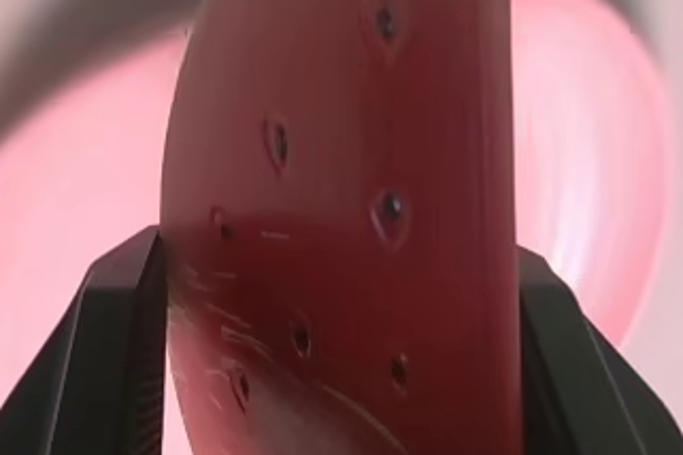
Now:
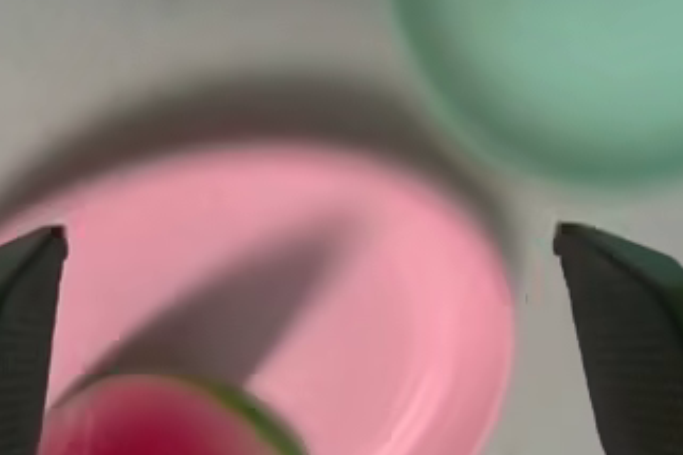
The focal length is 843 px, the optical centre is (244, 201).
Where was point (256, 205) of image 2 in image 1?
hidden
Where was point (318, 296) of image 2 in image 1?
hidden
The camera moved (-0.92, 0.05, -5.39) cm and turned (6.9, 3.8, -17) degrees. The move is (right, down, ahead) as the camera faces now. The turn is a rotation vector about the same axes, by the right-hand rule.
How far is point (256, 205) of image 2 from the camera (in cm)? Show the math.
Same point in image 1: hidden, so can't triangulate
Depth ≈ 23.0 cm
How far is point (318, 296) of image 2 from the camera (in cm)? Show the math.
Same point in image 1: hidden, so can't triangulate
Depth ≈ 25.9 cm
